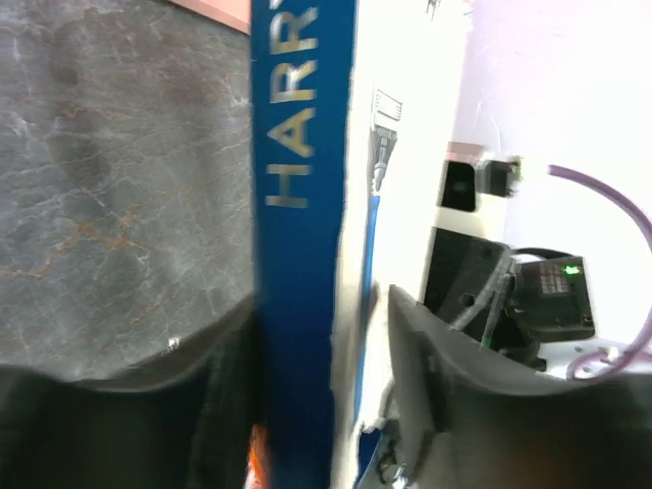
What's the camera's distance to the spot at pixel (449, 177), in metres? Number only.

0.269

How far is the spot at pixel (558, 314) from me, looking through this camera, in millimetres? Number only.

293

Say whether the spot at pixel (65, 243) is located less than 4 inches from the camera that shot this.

no

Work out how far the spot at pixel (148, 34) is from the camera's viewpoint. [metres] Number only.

0.292

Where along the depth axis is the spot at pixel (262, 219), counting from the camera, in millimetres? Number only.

108

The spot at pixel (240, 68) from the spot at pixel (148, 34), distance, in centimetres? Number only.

10.0

